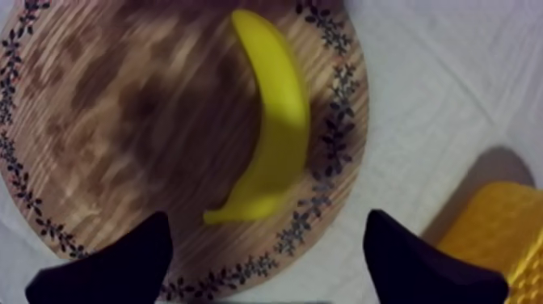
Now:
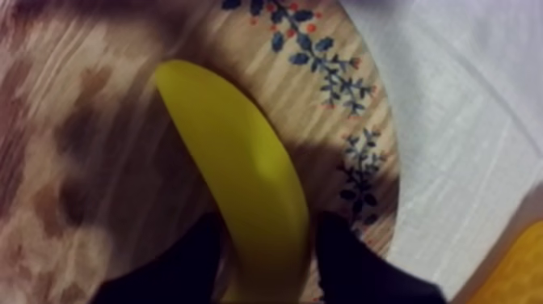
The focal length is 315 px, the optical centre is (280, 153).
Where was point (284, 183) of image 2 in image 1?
[296, 75]
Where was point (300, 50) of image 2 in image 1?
[311, 14]
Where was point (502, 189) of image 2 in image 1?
[457, 138]
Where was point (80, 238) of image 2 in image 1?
[148, 122]
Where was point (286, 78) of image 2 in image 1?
[301, 29]
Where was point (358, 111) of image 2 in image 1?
[342, 54]
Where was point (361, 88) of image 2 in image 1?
[345, 39]
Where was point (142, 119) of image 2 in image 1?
[213, 44]
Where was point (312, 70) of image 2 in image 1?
[317, 26]
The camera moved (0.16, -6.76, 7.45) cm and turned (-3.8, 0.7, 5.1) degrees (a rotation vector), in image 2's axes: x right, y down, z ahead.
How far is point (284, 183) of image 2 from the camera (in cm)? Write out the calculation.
Match in image 1: (296, 75)
Lens distortion: small
Without the rotation = (296, 75) rotated by (3.8, -0.7, -5.1) degrees = (284, 52)
Disparity in y = 52 - 183 = -131 px
Pixels from centre = 52 - 153 = -101 px
Depth = (focal length · move down - pixels from centre · move ahead) / disparity = (315 · (-6.76) - (-101) · 7.45) / (-131) = (-2129.4 - (-752.45)) / (-131) = -1376.95 / (-131) = 10.5 cm
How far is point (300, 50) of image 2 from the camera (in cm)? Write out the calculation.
Match in image 1: (311, 14)
Lens distortion: too large to triangulate
Estimated depth ≈ 11.3 cm
